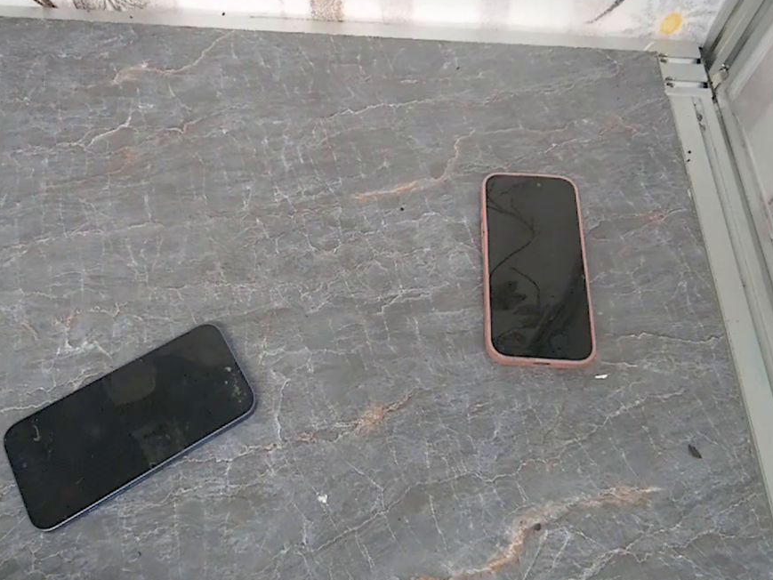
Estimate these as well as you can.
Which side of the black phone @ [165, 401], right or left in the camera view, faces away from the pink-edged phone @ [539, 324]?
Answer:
Left.
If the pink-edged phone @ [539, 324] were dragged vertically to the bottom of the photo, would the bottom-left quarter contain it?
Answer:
No.
